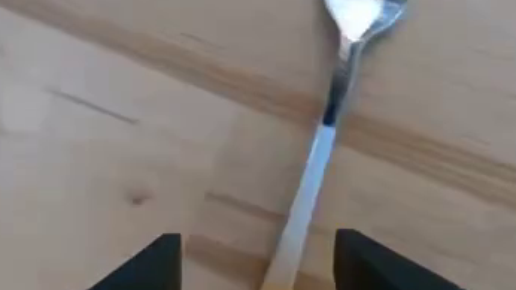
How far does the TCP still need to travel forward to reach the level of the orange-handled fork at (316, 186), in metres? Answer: 0.020 m.
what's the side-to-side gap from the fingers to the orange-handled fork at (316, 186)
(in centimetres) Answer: 1.6 cm to the right.
